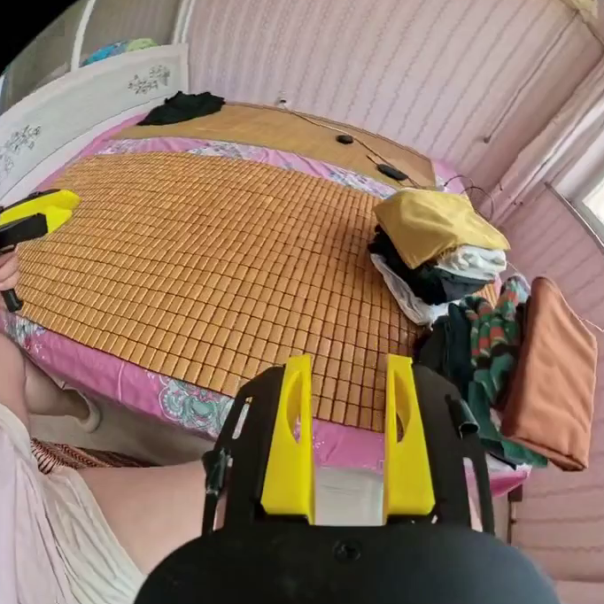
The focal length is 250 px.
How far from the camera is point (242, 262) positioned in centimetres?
56.1

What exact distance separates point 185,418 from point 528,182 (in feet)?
6.664

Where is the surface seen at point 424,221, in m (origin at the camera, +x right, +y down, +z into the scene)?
(0.256, -0.185, 0.492)

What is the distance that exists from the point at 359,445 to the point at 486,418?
21.4 cm

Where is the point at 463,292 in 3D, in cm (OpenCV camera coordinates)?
(38.9, -3.8, 52.8)

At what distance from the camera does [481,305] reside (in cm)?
42.0

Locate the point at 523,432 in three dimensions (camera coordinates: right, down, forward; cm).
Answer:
(25.7, 14.2, 18.4)

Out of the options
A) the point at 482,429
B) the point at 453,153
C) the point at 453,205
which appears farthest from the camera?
the point at 453,153

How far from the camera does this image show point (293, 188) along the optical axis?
0.809 metres

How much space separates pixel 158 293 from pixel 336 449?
0.461 meters

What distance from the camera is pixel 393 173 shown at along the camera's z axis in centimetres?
106.6

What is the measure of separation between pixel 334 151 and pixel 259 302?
980 mm

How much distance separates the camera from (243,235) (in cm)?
62.2

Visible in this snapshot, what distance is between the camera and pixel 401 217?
1.739 ft

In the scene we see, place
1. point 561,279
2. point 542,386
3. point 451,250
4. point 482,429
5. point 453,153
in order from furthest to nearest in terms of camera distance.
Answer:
point 453,153 → point 561,279 → point 451,250 → point 482,429 → point 542,386

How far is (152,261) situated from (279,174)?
543 millimetres

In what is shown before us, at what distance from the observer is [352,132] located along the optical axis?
4.696ft

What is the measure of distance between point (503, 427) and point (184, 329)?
20.74 inches

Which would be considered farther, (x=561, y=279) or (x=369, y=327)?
(x=561, y=279)

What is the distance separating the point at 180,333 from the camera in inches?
17.25

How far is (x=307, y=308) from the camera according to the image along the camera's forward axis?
50.7 centimetres

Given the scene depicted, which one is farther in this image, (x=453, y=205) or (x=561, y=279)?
(x=561, y=279)
